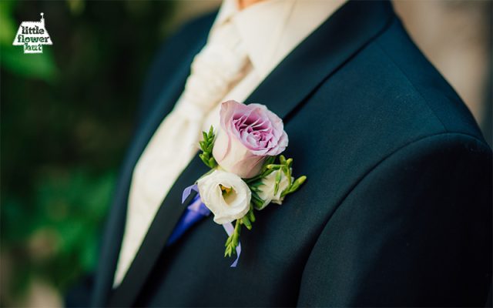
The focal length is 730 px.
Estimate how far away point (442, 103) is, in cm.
55.1
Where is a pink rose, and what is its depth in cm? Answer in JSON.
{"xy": [247, 138], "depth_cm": 53.4}
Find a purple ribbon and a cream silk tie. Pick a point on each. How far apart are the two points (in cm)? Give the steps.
Purple ribbon: pixel (196, 216), depth ≈ 61.1 cm
Cream silk tie: pixel (181, 135), depth ≈ 67.3 cm
Gap across the image ≈ 7.2 cm
Depth gap = 67.3 - 61.1 = 6.2 cm
Straight-line distance = √(gap across the image² + depth gap²) = √(7.2² + 6.2²) = 9.5 cm
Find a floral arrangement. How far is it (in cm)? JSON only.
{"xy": [243, 169], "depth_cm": 54.2}
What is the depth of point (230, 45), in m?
0.655
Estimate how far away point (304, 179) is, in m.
0.556
